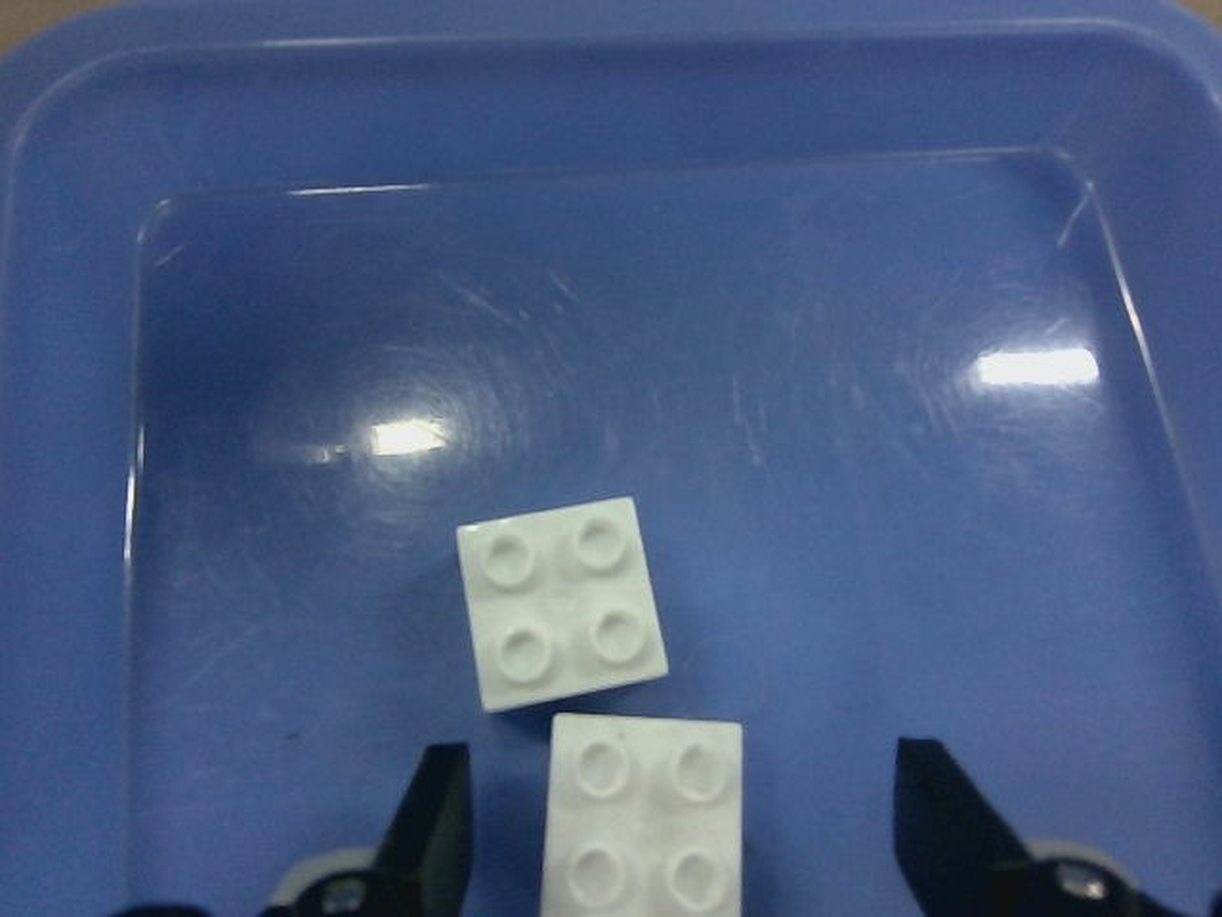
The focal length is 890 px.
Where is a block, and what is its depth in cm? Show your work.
Position in the image: (562, 612)
Edge pixels: (540, 512), (577, 694)
Size in pixels = √((577 - 540)² + (694 - 512)²) = 186 px
True size ≈ 3.2 cm
Distance = focal length · true size / size in pixels = 890 · 3.2 / 186 = 15.3 cm
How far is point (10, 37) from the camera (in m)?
0.199
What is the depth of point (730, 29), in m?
0.180
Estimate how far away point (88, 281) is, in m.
0.177
